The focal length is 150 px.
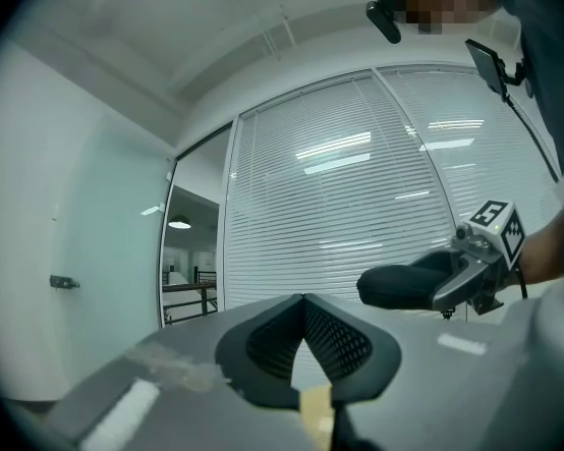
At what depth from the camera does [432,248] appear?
43.8 centimetres

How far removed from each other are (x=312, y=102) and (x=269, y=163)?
1.700 ft

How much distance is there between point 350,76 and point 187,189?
205.9 cm

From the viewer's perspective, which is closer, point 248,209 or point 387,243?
point 387,243

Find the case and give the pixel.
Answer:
[405,283]

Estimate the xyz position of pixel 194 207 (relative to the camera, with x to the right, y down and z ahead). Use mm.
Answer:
(-1430, -282, 2355)

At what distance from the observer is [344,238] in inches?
23.72

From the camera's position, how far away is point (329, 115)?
0.739m

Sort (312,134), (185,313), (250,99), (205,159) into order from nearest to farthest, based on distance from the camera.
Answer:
(312,134), (250,99), (185,313), (205,159)

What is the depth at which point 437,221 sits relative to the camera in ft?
1.445

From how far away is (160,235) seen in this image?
1282mm

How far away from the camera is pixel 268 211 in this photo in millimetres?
783

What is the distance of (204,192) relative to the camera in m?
2.004

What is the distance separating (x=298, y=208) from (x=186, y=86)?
7.839ft

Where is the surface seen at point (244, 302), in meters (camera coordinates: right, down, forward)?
(-0.190, 0.390, 0.734)

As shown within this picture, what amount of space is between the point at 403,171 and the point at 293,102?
2.819 ft

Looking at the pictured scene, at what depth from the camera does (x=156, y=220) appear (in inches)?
49.50

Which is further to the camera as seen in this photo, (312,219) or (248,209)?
(248,209)
